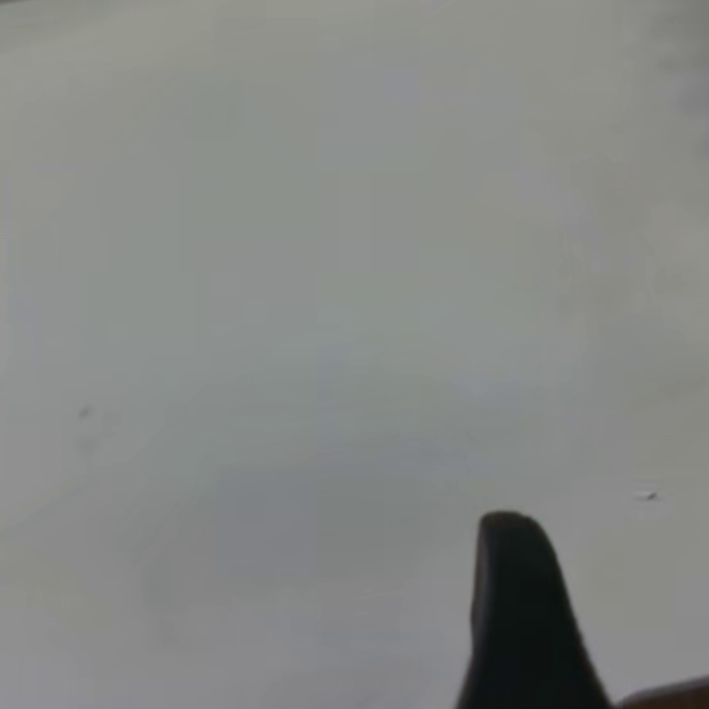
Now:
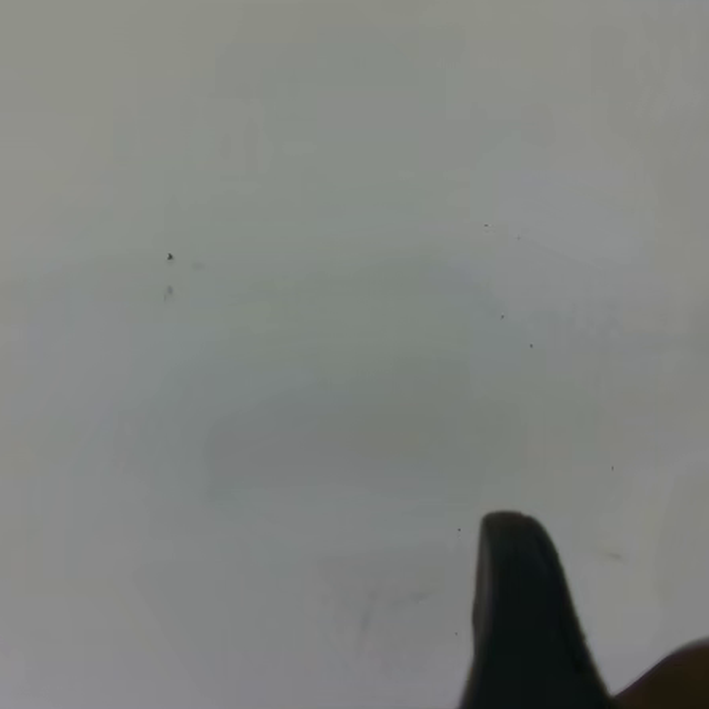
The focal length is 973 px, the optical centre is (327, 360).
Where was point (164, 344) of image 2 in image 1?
[67, 497]
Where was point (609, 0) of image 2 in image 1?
[434, 130]
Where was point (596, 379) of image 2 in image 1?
[470, 473]
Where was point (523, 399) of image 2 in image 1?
[408, 500]
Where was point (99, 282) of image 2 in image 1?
out of view
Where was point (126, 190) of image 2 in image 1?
[13, 354]
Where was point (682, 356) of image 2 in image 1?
[541, 440]
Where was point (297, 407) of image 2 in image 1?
[201, 539]
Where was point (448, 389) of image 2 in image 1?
[339, 501]
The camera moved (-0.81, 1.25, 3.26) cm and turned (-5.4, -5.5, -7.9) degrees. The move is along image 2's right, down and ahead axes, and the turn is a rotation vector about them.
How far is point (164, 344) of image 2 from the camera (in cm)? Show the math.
In image 1: (67, 497)
Lens distortion: small
Corrected for the turn = (67, 497) rotated by (5.4, 5.5, 7.9) degrees = (157, 373)
Shift in y = 373 - 344 = 29 px
Pixels from centre = 373 - 360 = 13 px
Depth = (focal length · move down - pixels from centre · move ahead) / shift = (973 · 1.25 - 13 · 3.26) / 29 = (1216.25 - 42.38) / 29 = 1173.87 / 29 = 40.5 cm
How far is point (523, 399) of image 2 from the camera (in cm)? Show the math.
In image 1: (408, 500)
Lens distortion: small
Corrected for the turn = (408, 500) rotated by (5.4, 5.5, 7.9) degrees = (488, 425)
Shift in x = 488 - 523 = -35 px
Pixels from centre = 488 - 327 = 161 px
Depth = (focal length · move right - pixels from centre · move ahead) / shift = (973 · (-0.81) - 161 · 3.26) / (-35) = (-788.13 - 524.86) / (-35) = -1312.99 / (-35) = 37.5 cm
